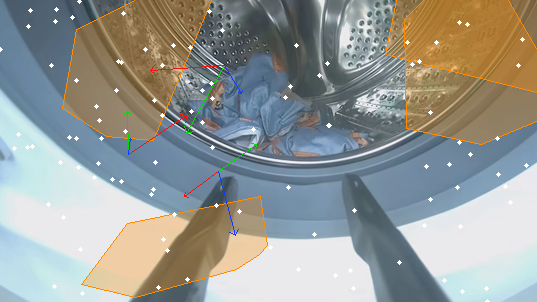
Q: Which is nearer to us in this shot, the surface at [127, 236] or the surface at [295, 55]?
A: The surface at [127, 236]
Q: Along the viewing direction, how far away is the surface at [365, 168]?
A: 23.1 cm
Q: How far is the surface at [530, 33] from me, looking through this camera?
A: 13.3 cm
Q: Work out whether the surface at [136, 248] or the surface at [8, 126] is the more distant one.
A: The surface at [136, 248]
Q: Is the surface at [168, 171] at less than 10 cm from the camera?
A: No
